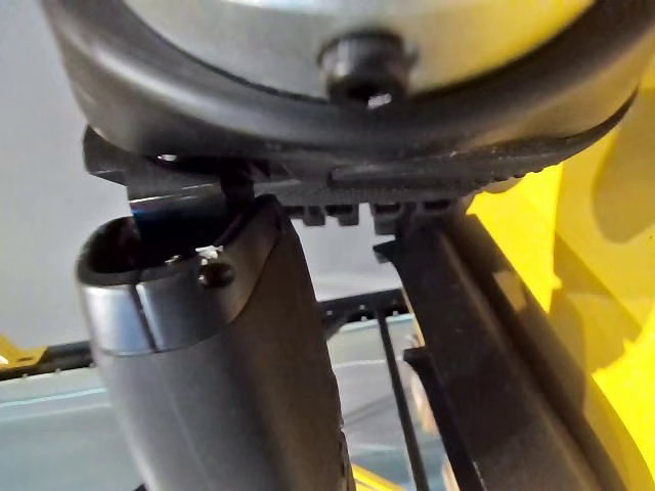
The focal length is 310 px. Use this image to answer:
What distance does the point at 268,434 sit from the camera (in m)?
0.063

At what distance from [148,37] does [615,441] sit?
0.603 feet

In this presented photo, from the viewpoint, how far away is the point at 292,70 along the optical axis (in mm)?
47

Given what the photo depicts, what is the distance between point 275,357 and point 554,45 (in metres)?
0.072

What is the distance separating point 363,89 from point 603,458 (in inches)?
6.39

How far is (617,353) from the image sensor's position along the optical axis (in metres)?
0.114

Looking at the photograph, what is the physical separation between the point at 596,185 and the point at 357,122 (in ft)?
0.371

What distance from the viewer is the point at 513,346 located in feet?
0.499

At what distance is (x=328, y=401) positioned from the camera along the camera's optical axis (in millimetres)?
83

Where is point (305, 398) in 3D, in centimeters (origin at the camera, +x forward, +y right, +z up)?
(7.2, -0.7, -3.5)

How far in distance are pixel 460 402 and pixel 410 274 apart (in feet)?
0.260

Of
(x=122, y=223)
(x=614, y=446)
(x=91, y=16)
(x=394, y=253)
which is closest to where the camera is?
(x=91, y=16)

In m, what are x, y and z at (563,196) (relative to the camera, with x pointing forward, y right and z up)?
(0.131, 0.097, 0.022)

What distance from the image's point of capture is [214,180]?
0.061 meters

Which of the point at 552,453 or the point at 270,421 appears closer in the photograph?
the point at 270,421

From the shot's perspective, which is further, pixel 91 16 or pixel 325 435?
pixel 325 435

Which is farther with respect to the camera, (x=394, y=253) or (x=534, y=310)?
(x=394, y=253)

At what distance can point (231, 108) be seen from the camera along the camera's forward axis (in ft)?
0.156

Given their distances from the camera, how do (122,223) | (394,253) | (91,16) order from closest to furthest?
(91,16), (122,223), (394,253)

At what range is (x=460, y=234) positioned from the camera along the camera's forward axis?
0.613ft

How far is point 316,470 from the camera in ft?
0.261

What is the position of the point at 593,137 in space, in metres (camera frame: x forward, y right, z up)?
(0.062, 0.052, 0.022)
